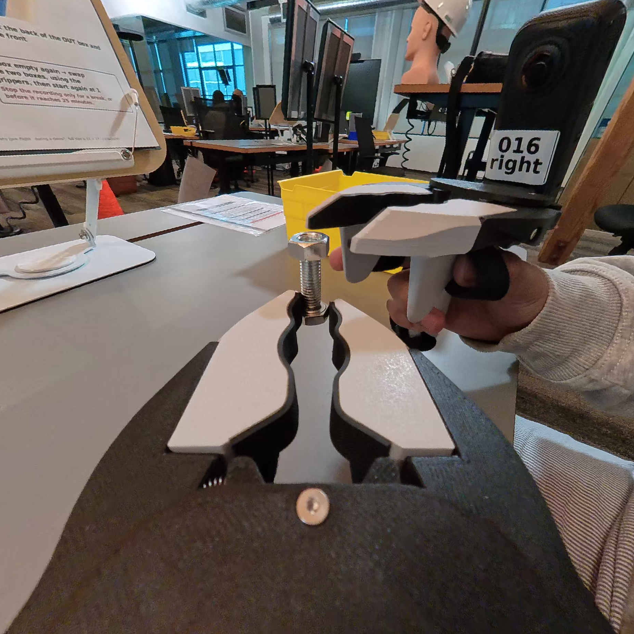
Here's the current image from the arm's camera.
the laminated sheet at (x=234, y=211) vs the grey table at (x=77, y=363) farther: the laminated sheet
farthest of the silver bolt at (x=309, y=280) and the document stand at (x=59, y=94): the document stand
viewer distance to the hex nut at (x=308, y=246): 4.5 inches
the yellow bin at (x=302, y=202) depth estimate: 16.5 inches
straight-line distance the yellow bin at (x=302, y=202) to the silver bolt at (x=309, y=280): 13.1 inches
point (x=563, y=80) compared to point (x=606, y=244), nearer: point (x=563, y=80)
